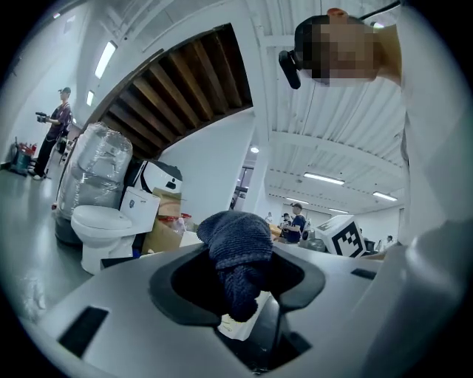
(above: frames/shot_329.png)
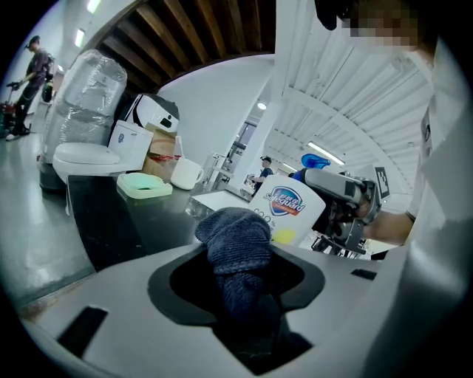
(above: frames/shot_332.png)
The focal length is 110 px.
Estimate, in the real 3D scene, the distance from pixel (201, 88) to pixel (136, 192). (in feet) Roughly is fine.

6

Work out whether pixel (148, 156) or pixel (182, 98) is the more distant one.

pixel (182, 98)

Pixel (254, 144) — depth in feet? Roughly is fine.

7

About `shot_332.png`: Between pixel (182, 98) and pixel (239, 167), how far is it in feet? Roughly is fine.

5

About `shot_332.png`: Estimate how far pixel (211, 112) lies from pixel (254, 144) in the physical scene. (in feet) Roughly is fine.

3

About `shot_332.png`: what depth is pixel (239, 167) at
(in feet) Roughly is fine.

7

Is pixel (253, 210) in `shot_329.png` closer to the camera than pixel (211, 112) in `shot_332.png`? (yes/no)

no

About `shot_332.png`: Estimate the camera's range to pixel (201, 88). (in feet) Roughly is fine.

4

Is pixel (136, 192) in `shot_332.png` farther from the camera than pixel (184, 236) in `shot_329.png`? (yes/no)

no

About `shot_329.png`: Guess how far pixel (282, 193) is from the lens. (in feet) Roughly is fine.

16

